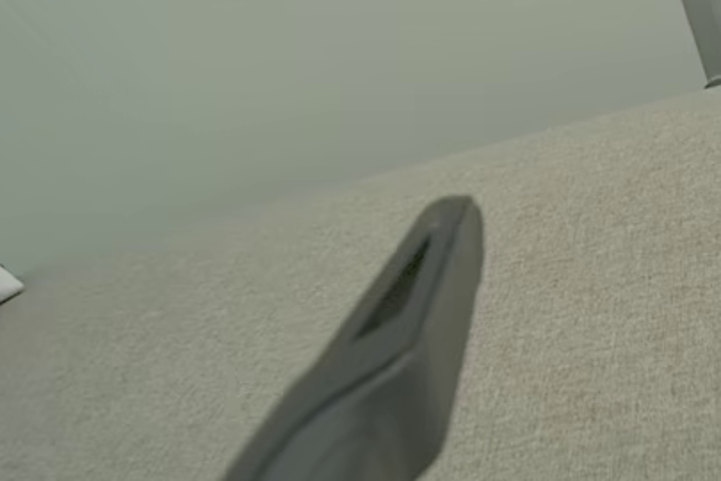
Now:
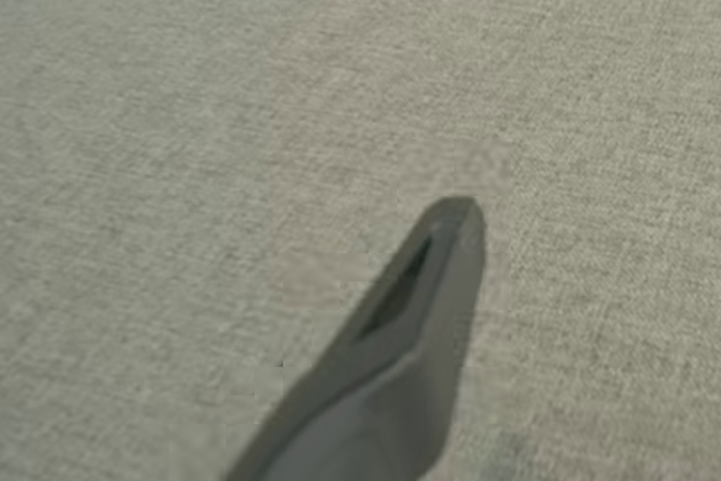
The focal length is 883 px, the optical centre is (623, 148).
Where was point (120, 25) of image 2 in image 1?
[281, 356]
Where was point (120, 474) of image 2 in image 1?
out of view
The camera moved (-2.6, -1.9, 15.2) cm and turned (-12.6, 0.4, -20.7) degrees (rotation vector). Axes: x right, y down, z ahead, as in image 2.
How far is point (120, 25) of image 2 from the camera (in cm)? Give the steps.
In image 1: (281, 356)
Lens distortion: small
Corrected for the turn = (281, 356) rotated by (12.6, -0.4, 20.7) degrees = (262, 29)
Parallax in x = 262 - 120 = 142 px
Pixels from centre = 262 - 623 = -361 px
Depth = (focal length * move right - pixels from centre * move ahead) / parallax = (883 * (-2.6) - (-361) * 15.2) / 142 = (-2295.8 - (-5487.2)) / 142 = 3191.4 / 142 = 22.5 cm
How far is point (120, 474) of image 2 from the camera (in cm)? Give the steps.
In image 1: out of view, so can't triangulate
Depth ~ 13.1 cm
